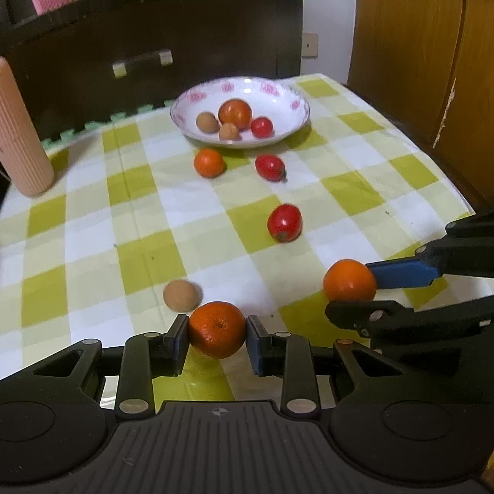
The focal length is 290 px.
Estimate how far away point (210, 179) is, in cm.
30.7
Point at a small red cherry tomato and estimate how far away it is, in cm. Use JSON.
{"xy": [261, 125], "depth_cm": 31.4}
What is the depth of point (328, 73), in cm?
81.7
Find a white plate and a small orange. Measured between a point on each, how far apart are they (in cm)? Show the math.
White plate: at (271, 100), depth ≈ 37.0 cm
Small orange: at (216, 326), depth ≈ 14.1 cm
Difference in the image plane ≈ 27.8 cm
Depth difference = 37.0 - 14.1 = 22.9 cm
Total distance = sqrt(difference in the image plane^2 + depth difference^2) = sqrt(27.8^2 + 22.9^2) = 36.0 cm
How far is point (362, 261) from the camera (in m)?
0.236
